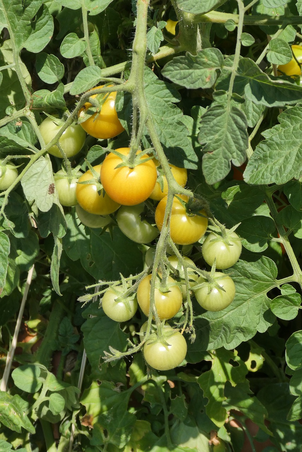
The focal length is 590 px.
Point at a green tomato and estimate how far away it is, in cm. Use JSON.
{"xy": [65, 139], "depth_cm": 37.5}
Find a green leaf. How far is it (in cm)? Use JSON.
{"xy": [169, 122], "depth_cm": 35.2}
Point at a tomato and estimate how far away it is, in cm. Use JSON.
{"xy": [128, 179], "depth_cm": 32.1}
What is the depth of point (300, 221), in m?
0.385
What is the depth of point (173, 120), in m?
0.352
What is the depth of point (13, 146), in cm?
38.5
